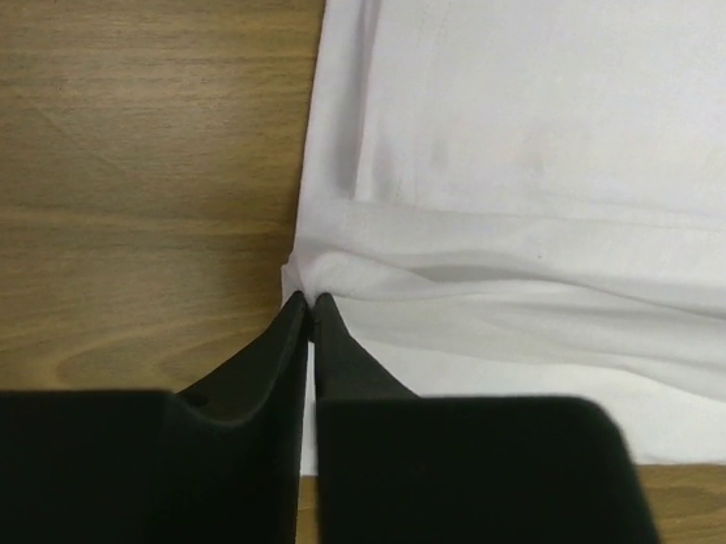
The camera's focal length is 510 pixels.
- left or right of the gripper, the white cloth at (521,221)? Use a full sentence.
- To reach the white cloth at (521,221), the hand has to go right.
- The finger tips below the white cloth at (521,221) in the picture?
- Yes.
